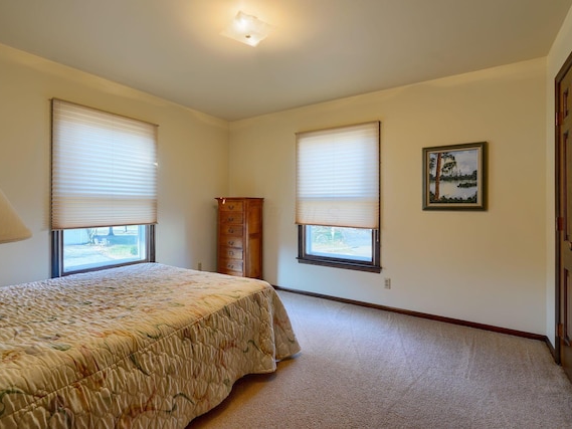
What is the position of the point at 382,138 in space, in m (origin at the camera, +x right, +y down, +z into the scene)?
(1.09, -0.87, 3.63)

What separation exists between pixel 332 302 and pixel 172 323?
8.33ft

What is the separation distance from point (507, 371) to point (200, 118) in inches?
168

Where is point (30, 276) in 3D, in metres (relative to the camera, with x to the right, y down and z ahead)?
(-2.28, 0.56, 2.74)

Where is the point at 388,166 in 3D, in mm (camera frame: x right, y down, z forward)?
(1148, -543, 3595)

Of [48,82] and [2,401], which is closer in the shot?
[2,401]

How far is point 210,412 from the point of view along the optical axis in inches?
73.6

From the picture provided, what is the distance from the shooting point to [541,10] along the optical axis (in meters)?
2.20

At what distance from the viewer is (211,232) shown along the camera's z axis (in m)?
4.56

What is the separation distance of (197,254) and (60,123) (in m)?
2.22

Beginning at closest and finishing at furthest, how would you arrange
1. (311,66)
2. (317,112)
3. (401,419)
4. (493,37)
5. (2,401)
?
(2,401), (401,419), (493,37), (311,66), (317,112)

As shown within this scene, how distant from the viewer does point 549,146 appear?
9.12 feet

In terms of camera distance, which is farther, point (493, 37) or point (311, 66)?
point (311, 66)

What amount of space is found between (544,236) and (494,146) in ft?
3.02

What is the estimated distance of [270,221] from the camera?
14.7 ft

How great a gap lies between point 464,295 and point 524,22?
2373mm

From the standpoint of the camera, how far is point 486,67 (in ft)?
10.0

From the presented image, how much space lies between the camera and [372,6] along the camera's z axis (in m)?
2.12

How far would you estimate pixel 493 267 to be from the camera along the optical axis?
3.10 m

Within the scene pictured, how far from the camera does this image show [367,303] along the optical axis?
3.76 m

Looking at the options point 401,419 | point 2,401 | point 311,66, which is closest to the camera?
point 2,401

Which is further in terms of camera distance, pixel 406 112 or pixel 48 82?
pixel 406 112

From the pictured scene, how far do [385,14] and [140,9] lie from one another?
168cm
